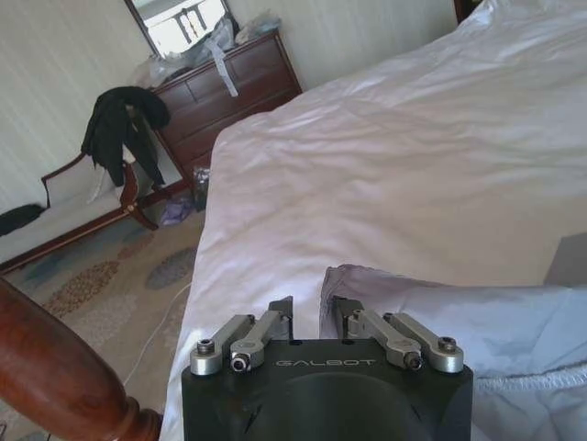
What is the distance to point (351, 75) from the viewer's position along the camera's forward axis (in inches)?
53.71

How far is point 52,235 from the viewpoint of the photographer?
8.876 ft

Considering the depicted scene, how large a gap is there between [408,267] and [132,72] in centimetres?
325.7

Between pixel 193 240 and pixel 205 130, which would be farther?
pixel 205 130

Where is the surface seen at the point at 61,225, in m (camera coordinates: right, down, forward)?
(-1.745, 0.002, 2.682)

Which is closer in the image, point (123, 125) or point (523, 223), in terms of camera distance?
point (523, 223)

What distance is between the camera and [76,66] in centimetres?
290.2

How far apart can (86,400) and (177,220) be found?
236.9 cm

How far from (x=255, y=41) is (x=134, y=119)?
102.5cm

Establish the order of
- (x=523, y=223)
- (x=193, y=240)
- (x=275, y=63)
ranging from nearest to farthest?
(x=523, y=223)
(x=193, y=240)
(x=275, y=63)

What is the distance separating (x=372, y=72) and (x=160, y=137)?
1992mm

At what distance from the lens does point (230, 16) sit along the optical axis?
111.96 inches

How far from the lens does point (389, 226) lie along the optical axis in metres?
0.454

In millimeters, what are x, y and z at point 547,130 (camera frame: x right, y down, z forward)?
(350, -132, 498)

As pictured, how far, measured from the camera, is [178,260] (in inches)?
85.35

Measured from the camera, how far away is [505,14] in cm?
124.3

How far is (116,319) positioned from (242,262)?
65.62 inches

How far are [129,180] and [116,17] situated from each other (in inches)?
52.26

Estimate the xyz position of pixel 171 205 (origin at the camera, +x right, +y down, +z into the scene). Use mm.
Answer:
(-980, -158, 2872)

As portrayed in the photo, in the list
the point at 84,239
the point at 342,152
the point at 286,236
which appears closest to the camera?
the point at 286,236

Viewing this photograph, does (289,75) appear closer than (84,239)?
Yes

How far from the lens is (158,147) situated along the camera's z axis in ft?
9.625

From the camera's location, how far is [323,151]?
0.792 m
